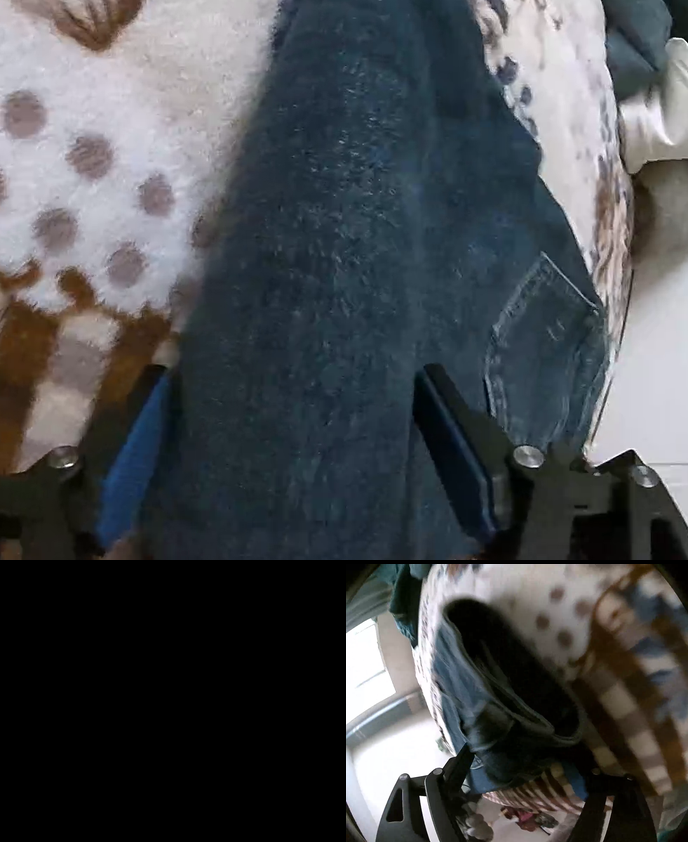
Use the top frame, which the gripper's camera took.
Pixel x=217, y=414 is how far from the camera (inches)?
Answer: 3.5 inches.
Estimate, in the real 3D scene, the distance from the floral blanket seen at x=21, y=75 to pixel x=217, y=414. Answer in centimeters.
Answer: 8.9 centimeters.
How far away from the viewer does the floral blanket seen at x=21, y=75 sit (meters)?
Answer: 0.066 meters.
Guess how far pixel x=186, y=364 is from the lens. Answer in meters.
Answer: 0.100 meters.
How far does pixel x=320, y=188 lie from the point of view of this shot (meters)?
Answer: 0.096 meters.
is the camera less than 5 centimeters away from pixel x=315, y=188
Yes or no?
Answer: No.
